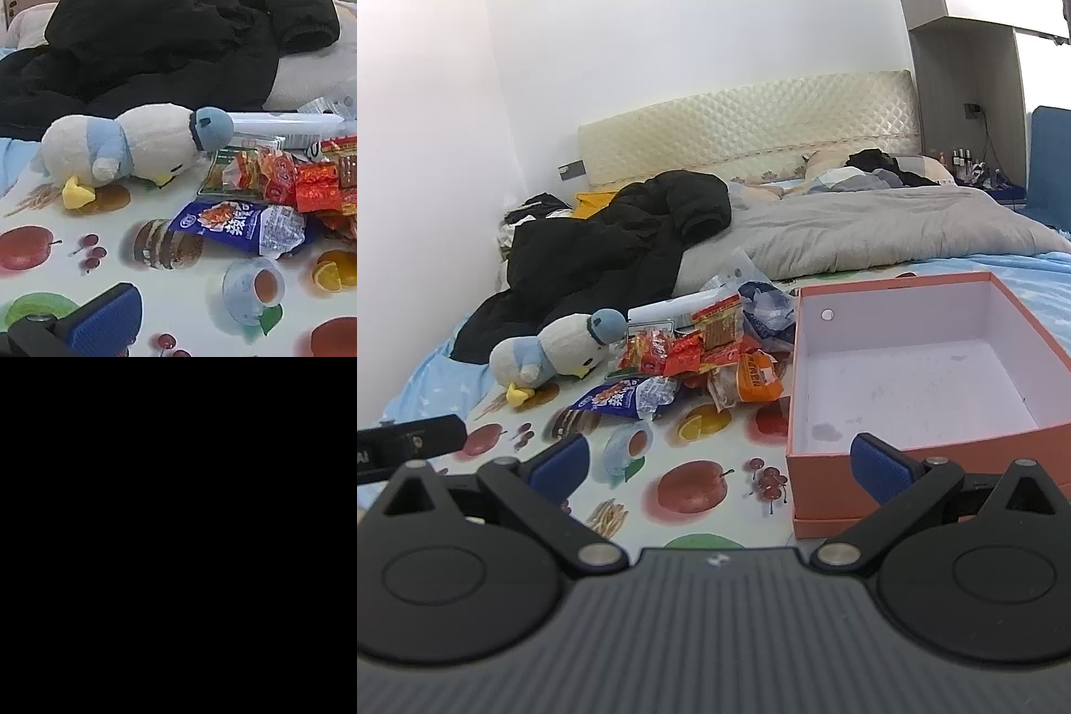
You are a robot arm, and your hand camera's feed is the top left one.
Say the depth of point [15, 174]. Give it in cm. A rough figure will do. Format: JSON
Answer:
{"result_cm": 69}
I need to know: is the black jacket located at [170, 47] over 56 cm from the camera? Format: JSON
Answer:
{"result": true}
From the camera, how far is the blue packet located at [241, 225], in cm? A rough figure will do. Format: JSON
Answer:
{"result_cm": 54}
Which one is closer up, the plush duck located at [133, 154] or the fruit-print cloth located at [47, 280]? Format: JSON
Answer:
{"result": "fruit-print cloth"}
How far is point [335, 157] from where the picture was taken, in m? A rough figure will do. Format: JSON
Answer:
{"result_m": 0.60}
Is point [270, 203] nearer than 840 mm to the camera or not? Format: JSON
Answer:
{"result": true}
